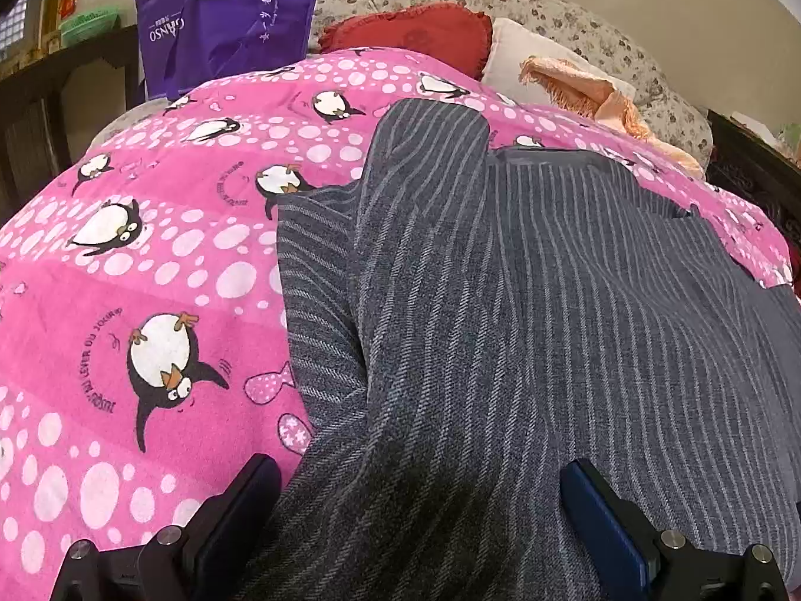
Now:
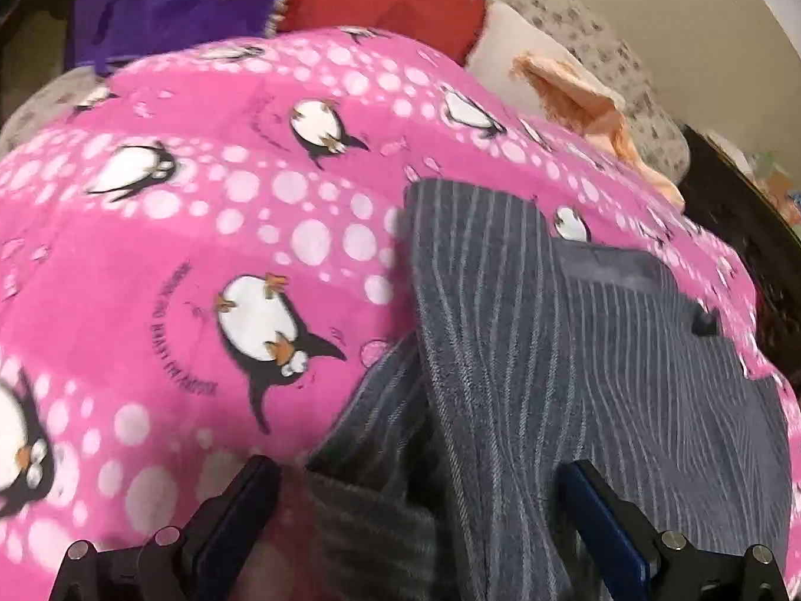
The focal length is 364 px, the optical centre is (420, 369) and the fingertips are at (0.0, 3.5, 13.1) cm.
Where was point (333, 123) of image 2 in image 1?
[340, 103]
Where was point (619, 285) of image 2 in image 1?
[562, 165]
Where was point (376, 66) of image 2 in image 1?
[371, 67]
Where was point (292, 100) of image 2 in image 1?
[311, 93]
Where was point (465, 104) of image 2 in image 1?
[438, 81]
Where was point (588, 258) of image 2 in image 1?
[527, 152]
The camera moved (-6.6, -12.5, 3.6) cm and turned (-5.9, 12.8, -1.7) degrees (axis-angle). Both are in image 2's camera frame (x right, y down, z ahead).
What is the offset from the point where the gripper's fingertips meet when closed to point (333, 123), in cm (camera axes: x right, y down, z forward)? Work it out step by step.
Same point in image 1: (340, 103)
Lens distortion: too large to triangulate
Depth by eye ~ 17.9 cm
Right of the camera ~ -5.3 cm
Down from the camera ~ -14.8 cm
From the fingertips = (right, down, depth) - fingertips = (-5.3, -14.8, 17.9) - (0.0, 3.5, 13.1) = (-5.3, -18.3, 4.8) cm
Between the fingers? no
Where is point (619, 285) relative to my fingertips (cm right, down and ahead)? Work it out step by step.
Same point in image 1: (562, 165)
Lens distortion: too large to triangulate
Depth by eye ~ 19.9 cm
Right of the camera ~ 12.4 cm
Down from the camera ~ -5.2 cm
From the fingertips = (right, down, depth) - fingertips = (12.4, -5.2, 19.9) - (0.0, 3.5, 13.1) = (12.4, -8.7, 6.8) cm
Between the fingers? no
